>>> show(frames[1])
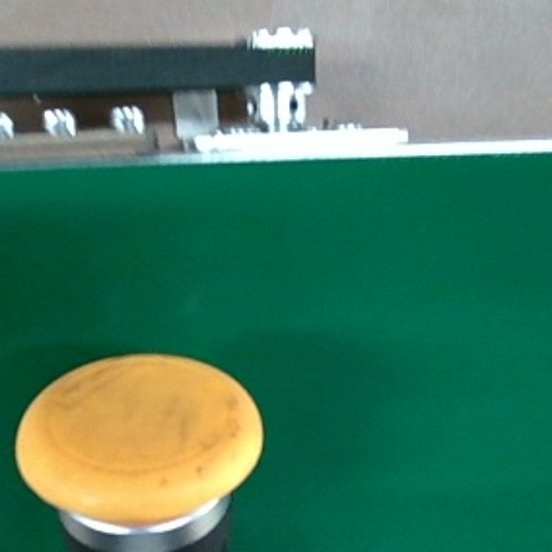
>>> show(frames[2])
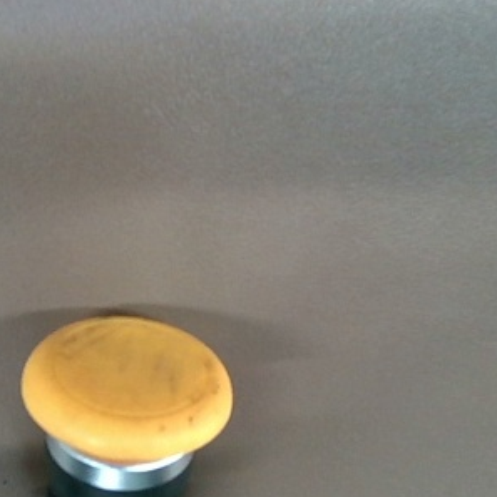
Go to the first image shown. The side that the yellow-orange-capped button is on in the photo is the left.
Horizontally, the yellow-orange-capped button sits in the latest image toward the left.
